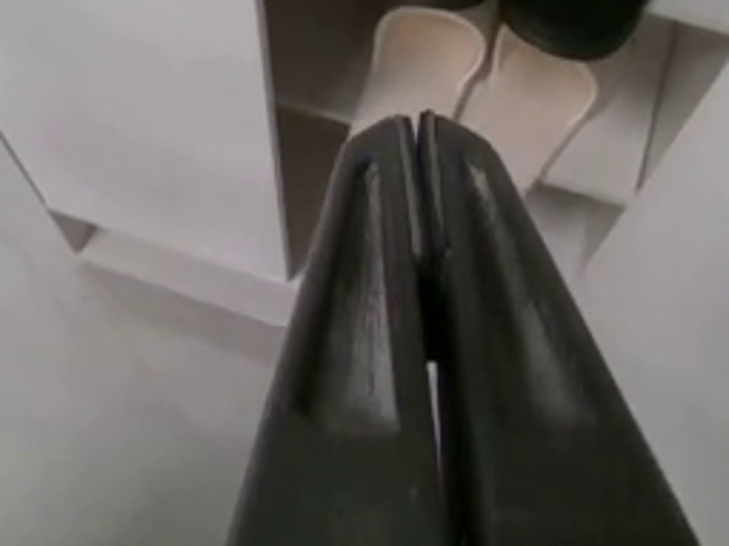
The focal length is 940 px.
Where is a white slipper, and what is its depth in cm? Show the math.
Position in the image: (530, 104)
Opposite edges: (475, 88), (570, 134)
Apparent size = √((570 - 475)² + (134 - 88)²) = 106 px
True size ≈ 8.9 cm
Depth = focal length · true size / apparent size = 940 · 8.9 / 106 = 78.9 cm
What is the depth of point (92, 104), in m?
0.759
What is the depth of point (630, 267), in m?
0.687
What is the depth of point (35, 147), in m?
0.880
